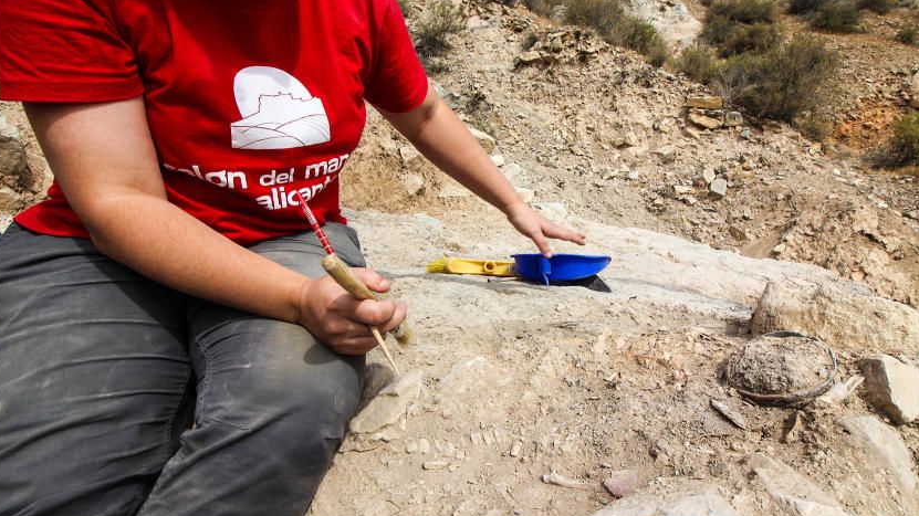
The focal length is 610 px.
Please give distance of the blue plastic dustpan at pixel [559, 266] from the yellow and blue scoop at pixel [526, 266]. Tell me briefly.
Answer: Just about 2.1 inches.
